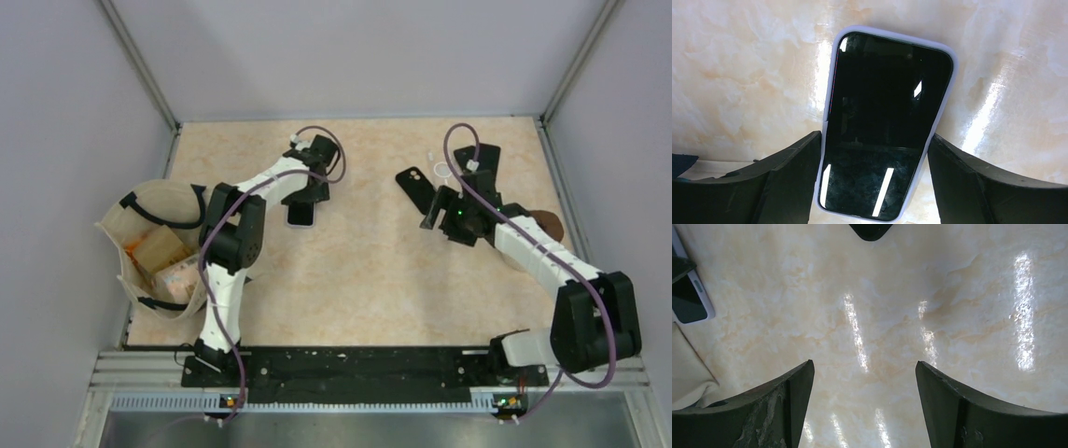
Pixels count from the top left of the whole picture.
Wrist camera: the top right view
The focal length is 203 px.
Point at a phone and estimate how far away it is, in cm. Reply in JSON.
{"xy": [882, 107], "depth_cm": 12.8}
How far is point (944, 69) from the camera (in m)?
0.117
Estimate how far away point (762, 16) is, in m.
0.147
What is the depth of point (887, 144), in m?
0.137
